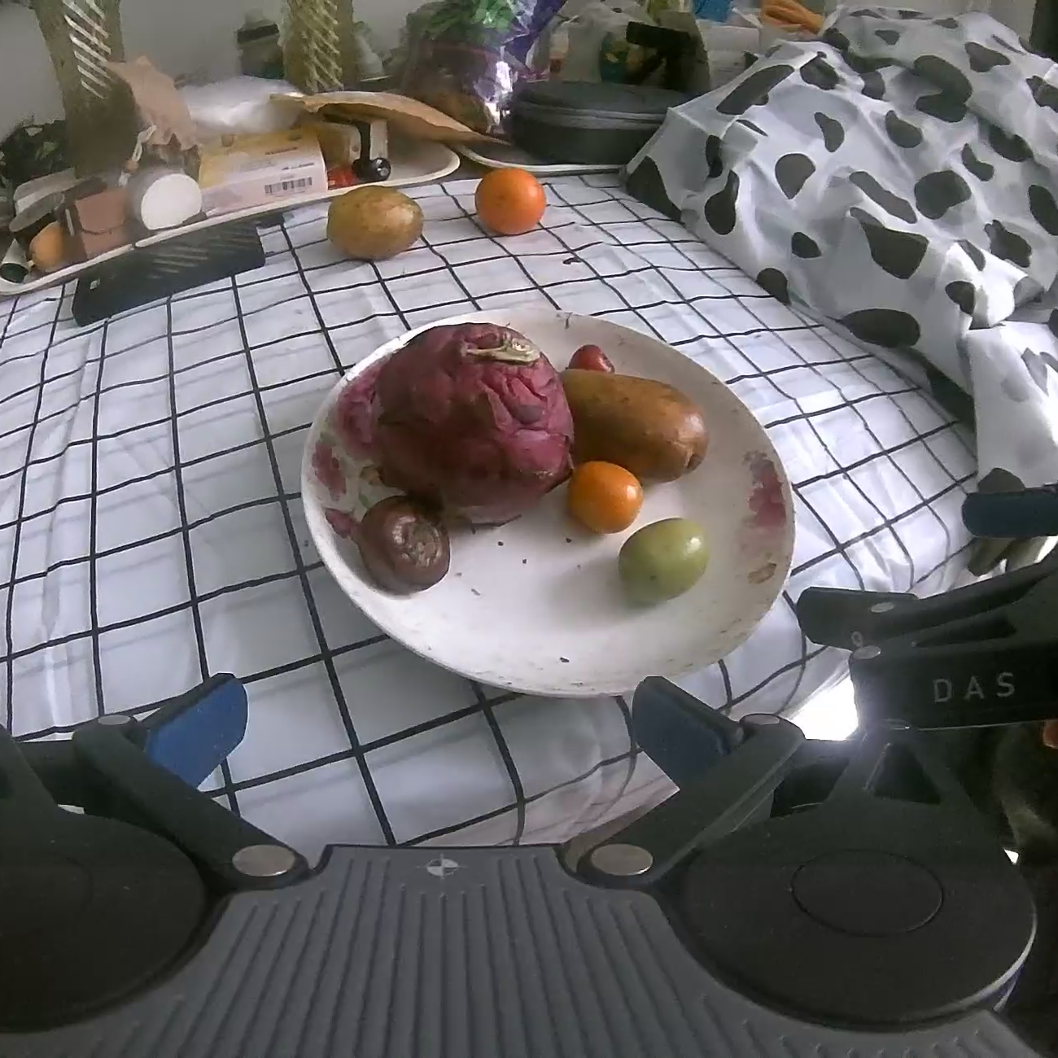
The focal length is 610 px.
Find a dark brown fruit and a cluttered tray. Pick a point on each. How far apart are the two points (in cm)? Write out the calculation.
Dark brown fruit: pixel (407, 544), depth ≈ 21.1 cm
Cluttered tray: pixel (218, 184), depth ≈ 41.3 cm
Gap in the image plane ≈ 34.2 cm
Depth gap = 41.3 - 21.1 = 20.2 cm
Distance = sqrt(gap in the image plane^2 + depth gap^2) = sqrt(34.2^2 + 20.2^2) = 39.7 cm
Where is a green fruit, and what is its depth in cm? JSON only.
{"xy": [663, 560], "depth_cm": 21.0}
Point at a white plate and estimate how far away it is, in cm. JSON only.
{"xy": [706, 644], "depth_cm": 19.7}
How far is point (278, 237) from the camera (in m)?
0.414
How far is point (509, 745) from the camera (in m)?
0.200
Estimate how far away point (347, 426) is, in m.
0.256
